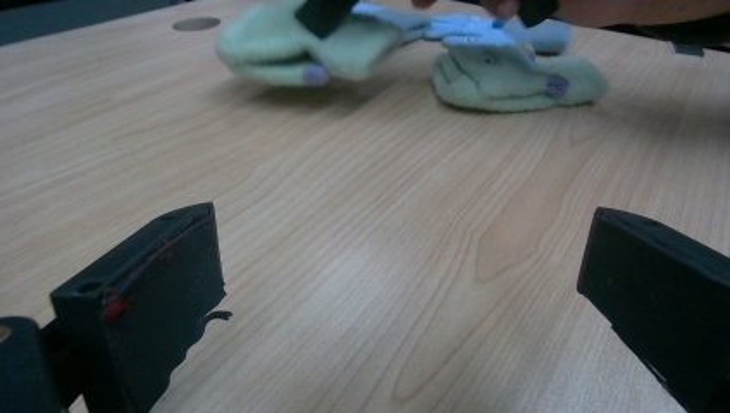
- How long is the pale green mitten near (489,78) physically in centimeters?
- 12.1 cm.
